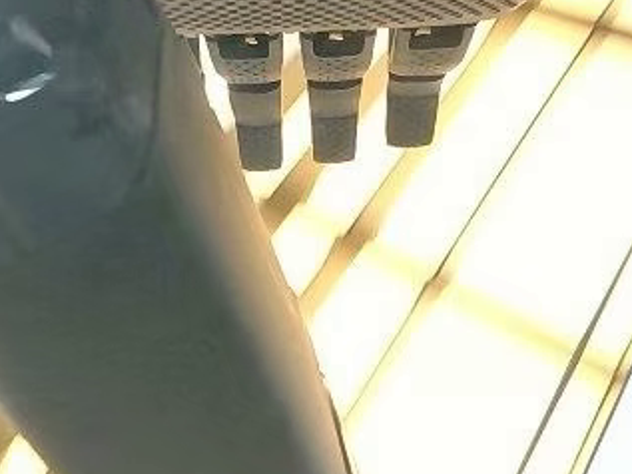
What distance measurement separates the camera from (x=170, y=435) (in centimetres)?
6.6

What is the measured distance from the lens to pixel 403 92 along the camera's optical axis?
0.158 meters

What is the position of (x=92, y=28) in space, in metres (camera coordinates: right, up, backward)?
(-0.018, 0.017, -0.048)

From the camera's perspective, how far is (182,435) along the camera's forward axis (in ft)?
0.219

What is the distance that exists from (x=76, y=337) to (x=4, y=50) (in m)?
0.026

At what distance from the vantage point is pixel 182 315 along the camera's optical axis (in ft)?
0.190

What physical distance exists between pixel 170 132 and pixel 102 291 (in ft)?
0.052

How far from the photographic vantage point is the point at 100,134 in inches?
1.88

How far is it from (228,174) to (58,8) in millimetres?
20

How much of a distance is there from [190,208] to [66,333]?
1.7 centimetres

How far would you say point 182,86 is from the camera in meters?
0.054

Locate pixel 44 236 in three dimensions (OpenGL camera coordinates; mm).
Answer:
(-23, 0, -50)

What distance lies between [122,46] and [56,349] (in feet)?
0.095

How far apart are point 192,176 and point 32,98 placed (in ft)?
0.047

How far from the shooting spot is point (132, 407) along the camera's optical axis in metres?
0.063

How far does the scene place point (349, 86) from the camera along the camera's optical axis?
156 millimetres

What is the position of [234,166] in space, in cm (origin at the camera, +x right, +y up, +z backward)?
(-0.8, 0.7, -6.1)

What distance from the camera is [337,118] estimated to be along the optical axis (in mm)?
166
